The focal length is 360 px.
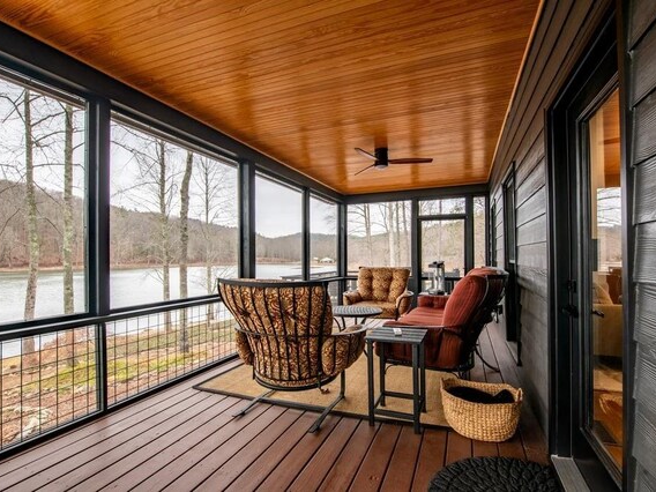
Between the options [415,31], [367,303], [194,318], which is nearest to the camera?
[415,31]

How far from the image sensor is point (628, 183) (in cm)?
103

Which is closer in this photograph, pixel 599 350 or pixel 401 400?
pixel 599 350

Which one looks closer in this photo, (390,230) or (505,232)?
(505,232)

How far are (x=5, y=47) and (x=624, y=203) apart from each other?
10.4ft

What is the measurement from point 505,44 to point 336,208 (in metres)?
5.46

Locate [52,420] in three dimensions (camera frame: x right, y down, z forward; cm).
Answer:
(-188, 119, 238)

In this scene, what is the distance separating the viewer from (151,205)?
135 inches

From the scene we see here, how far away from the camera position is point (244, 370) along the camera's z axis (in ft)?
12.0

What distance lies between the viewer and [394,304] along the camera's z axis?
538 cm

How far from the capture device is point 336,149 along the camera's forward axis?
186 inches

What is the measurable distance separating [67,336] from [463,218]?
6575 mm

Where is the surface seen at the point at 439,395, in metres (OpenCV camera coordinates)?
(0.92, 1.24, 2.99)

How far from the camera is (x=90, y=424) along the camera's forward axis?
247cm

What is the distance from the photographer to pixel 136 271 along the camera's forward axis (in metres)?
3.12

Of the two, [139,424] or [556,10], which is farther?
[139,424]

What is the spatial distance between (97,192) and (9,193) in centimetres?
51

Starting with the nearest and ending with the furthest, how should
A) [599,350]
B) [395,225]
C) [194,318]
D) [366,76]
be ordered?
[599,350], [366,76], [194,318], [395,225]

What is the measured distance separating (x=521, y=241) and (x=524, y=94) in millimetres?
1186

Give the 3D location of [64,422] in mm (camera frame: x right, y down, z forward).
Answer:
(-1813, 1209, 2405)

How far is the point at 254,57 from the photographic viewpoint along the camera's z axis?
8.32 feet

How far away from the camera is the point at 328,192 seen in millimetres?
7136

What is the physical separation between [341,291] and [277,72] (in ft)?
17.5
